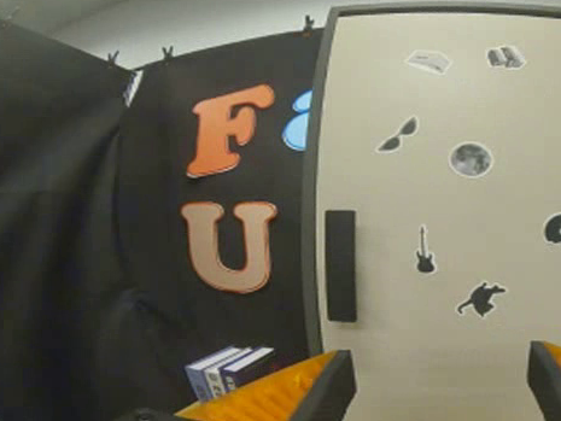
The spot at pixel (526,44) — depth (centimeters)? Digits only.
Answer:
38.5
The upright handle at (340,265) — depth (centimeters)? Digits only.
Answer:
41.3
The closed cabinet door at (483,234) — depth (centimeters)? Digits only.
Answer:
37.3
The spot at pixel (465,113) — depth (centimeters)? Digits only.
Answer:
40.1
